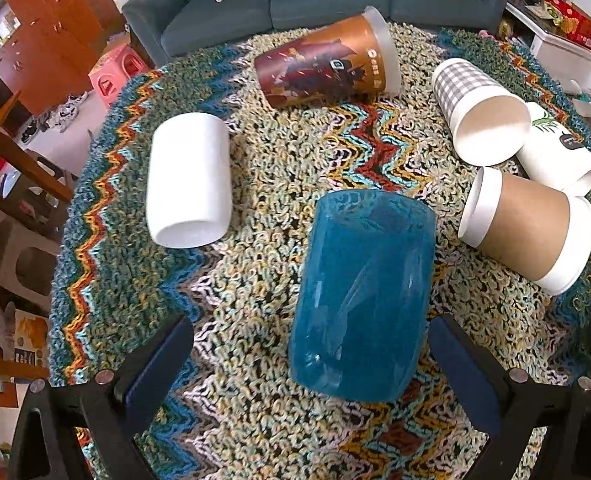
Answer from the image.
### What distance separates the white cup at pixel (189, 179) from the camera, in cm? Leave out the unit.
17.1

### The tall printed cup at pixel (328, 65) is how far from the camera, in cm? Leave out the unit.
18.9

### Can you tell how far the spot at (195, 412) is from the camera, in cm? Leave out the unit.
16.0

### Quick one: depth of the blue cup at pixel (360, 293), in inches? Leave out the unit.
4.9

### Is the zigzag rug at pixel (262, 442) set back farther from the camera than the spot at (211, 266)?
No.

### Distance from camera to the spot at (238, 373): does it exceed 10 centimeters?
Yes.

